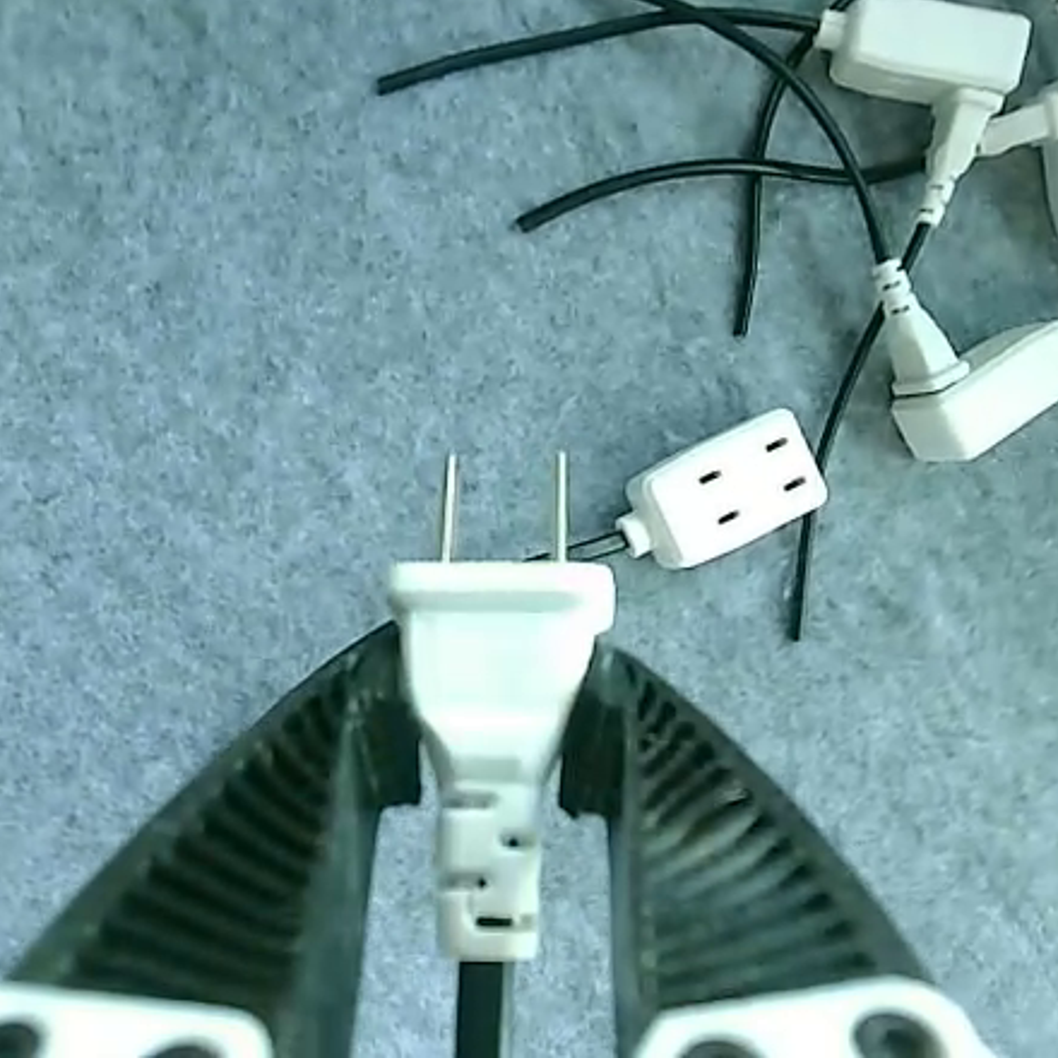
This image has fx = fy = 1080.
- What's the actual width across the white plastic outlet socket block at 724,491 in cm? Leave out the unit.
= 3.0
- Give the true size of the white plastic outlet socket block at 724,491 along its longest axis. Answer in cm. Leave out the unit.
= 5.6
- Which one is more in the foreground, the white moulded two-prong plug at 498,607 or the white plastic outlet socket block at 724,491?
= white moulded two-prong plug
